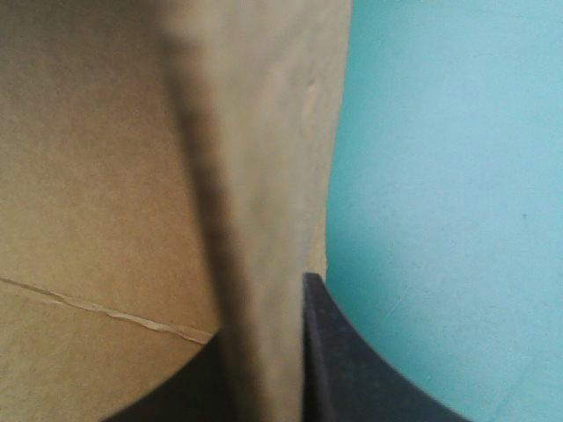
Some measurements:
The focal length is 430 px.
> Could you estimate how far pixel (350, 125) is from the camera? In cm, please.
~36.1 cm
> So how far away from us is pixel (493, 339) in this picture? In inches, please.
~11.2 in
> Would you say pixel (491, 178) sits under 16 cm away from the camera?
No
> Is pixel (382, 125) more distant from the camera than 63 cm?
No
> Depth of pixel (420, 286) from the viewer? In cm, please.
~30.6 cm
